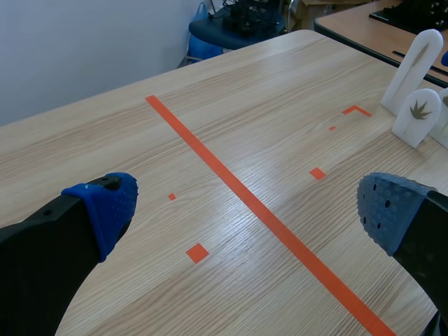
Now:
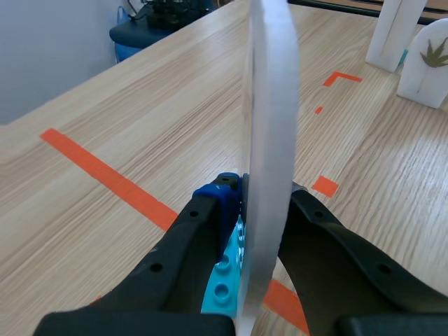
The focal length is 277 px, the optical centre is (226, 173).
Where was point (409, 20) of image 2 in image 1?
[414, 81]
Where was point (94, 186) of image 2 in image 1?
[176, 137]
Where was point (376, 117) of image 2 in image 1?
[369, 142]
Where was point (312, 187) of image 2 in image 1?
[309, 172]
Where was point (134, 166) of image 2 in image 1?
[202, 132]
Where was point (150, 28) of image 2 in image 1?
[223, 28]
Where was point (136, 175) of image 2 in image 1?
[202, 137]
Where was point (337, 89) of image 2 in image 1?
[351, 118]
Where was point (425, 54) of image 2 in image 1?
[412, 109]
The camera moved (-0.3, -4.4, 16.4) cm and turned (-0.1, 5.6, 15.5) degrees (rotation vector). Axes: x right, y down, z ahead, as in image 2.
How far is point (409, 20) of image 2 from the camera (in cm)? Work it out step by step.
In image 1: (414, 81)
Lens distortion: small
Without the rotation = (414, 81) rotated by (0.1, -5.6, -15.5) degrees = (348, 44)
Shift in x = 348 - 409 = -61 px
Pixels from centre = 348 - 226 = 122 px
Depth = (focal length * move right - pixels from centre * move ahead) / shift = (277 * (-0.3) - 122 * 16.4) / (-61) = (-83.1 - 2000.8) / (-61) = -2083.9 / (-61) = 34.2 cm
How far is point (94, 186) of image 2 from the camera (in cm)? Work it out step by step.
In image 1: (176, 137)
Lens distortion: small
Without the rotation = (176, 137) rotated by (0.1, -5.6, -15.5) degrees = (140, 154)
Shift in x = 140 - 94 = 46 px
Pixels from centre = 140 - 226 = -86 px
Depth = (focal length * move right - pixels from centre * move ahead) / shift = (277 * (-0.3) - (-86) * 16.4) / 46 = (-83.1 - (-1410.4)) / 46 = 1327.3 / 46 = 28.9 cm
